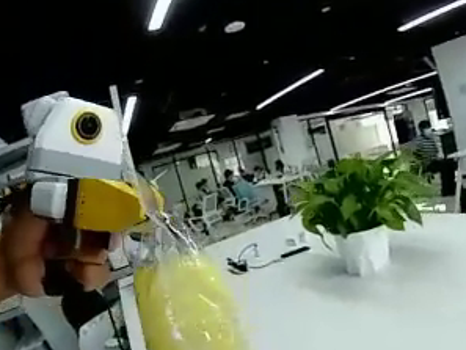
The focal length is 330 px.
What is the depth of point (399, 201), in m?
0.817
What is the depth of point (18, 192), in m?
0.187
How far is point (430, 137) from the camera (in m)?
5.012
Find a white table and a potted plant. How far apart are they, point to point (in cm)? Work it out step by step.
White table: at (413, 324), depth ≈ 57.8 cm
Potted plant: at (358, 206), depth ≈ 78.4 cm
Difference across the image ≈ 24.5 cm
Depth difference = 78.4 - 57.8 = 20.6 cm
Total distance = sqrt(difference across the image^2 + depth difference^2) = sqrt(24.5^2 + 20.6^2) = 32.0 cm
